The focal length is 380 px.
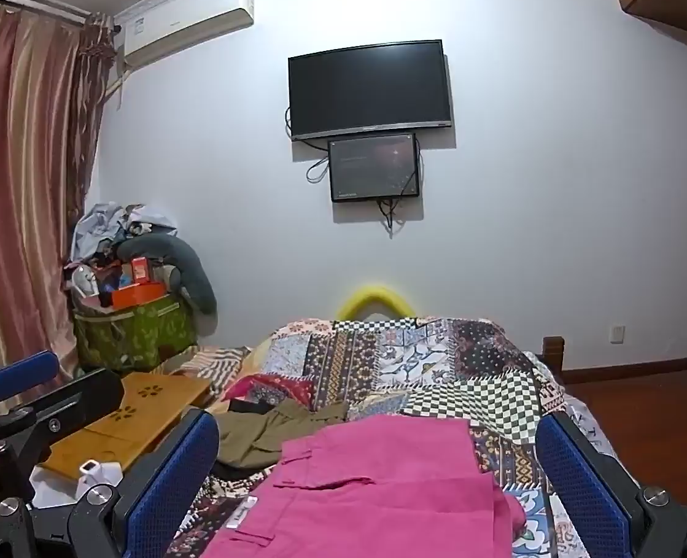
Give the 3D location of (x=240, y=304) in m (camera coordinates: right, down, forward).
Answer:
(-0.552, 0.132, 1.989)

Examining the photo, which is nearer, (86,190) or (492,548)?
(492,548)

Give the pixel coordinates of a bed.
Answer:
(447, 369)

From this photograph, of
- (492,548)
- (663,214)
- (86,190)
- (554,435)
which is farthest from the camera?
(86,190)

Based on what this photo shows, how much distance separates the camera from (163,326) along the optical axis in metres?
1.745

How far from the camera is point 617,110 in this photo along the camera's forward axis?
1.393m

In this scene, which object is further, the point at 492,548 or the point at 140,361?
the point at 140,361

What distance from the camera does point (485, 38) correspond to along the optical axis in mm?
1482

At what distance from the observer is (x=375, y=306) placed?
182.9cm

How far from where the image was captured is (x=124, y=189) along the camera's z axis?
2040mm

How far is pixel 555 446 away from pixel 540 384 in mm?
714

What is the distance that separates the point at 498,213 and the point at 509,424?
1.239m

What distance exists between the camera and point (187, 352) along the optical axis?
1.358 m

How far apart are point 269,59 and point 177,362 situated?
5.019ft

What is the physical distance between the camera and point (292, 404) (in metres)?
0.777

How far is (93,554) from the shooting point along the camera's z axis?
4.5cm

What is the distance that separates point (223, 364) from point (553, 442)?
50.49 inches

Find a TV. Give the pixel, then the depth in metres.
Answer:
(371, 86), 1.584 metres

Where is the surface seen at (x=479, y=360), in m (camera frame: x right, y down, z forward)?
(0.314, 0.186, 0.827)
